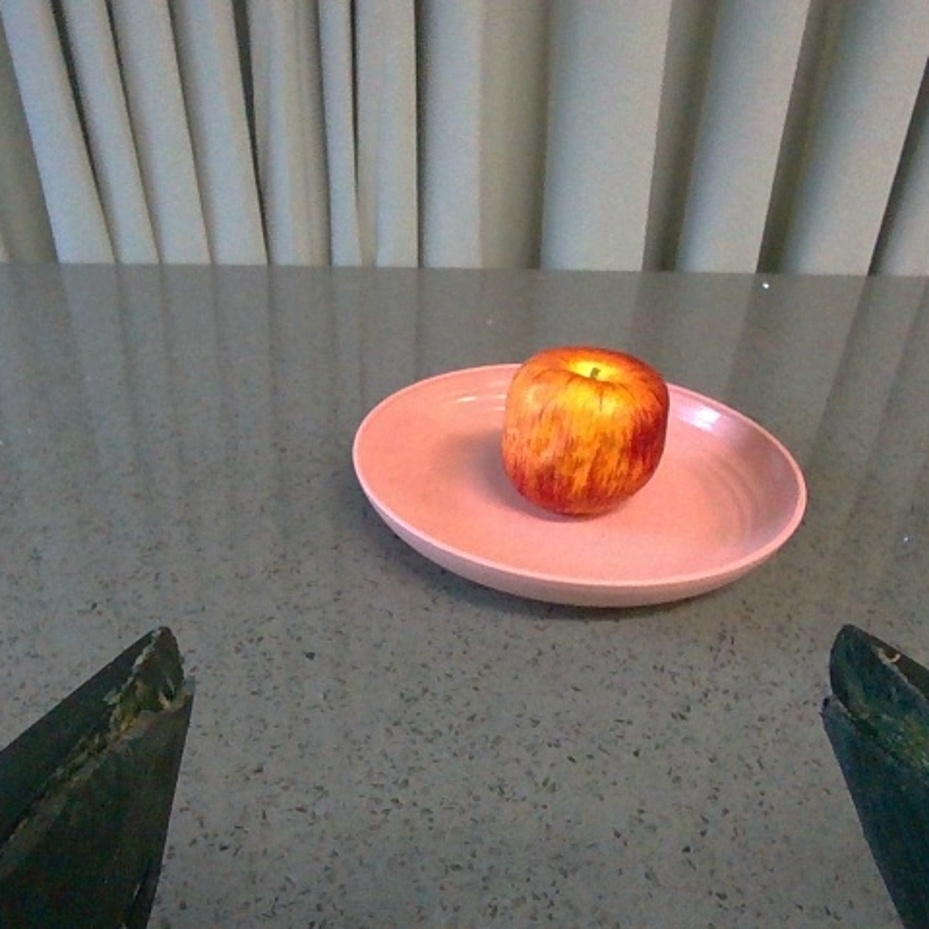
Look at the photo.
Input: what depth is the apple at
A) 29.8 cm
B) 96.0 cm
C) 53.5 cm
D) 172.2 cm
Output: A
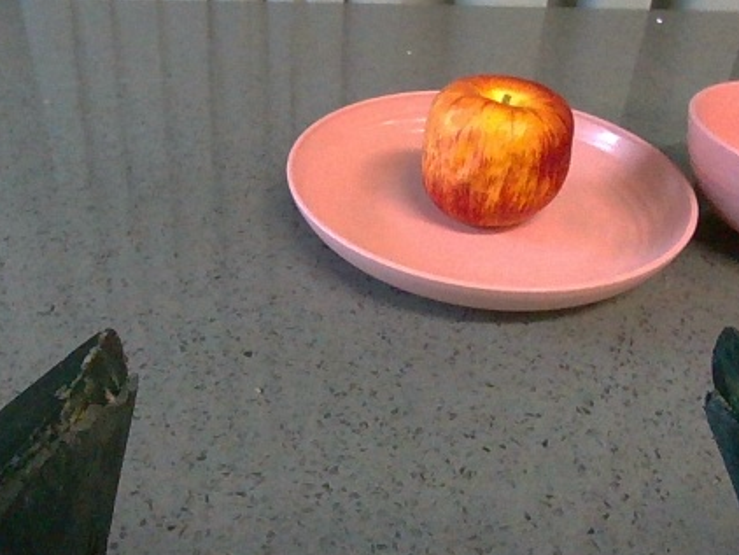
Input: what depth is the apple at
A) 29.7 cm
B) 18.5 cm
Output: A
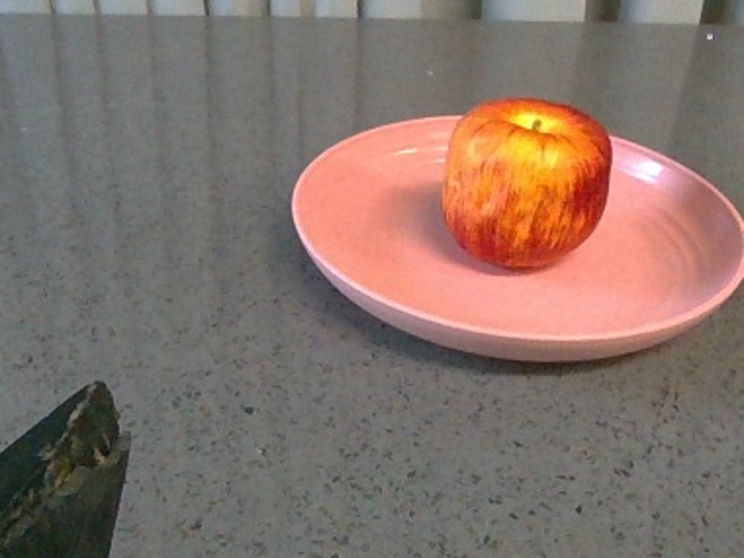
Input: what depth is the plate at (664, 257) at
A) 34.2 cm
B) 18.0 cm
Output: A
